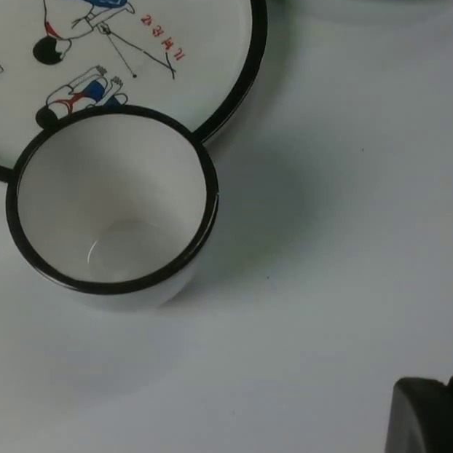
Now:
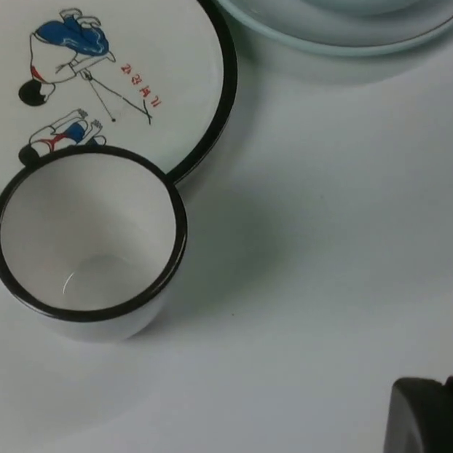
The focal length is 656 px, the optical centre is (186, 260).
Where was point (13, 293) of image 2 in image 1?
[34, 266]
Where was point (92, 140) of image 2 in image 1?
[112, 98]
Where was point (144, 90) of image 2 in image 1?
[166, 42]
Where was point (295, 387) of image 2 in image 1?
[337, 356]
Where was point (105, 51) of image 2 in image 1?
[123, 2]
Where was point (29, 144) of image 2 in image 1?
[46, 105]
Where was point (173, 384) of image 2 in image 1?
[207, 355]
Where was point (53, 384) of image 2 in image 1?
[82, 358]
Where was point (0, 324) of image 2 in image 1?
[24, 297]
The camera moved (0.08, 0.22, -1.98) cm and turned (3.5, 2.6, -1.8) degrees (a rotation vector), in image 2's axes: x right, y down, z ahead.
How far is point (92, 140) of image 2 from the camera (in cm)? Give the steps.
Match in image 1: (112, 98)
Lens distortion: small
With the camera's turn undone = (112, 98) rotated by (-3.5, -2.6, 1.8) degrees = (87, 136)
Parallax in x = 87 - 92 = -5 px, too small to triangulate
Estimated depth: about 35.6 cm
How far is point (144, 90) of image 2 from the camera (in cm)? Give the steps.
Match in image 1: (166, 42)
Lens distortion: small
With the camera's turn undone = (166, 42) rotated by (-3.5, -2.6, 1.8) degrees = (143, 84)
Parallax in y = 84 - 90 = -6 px, too small to triangulate
Estimated depth: about 37.1 cm
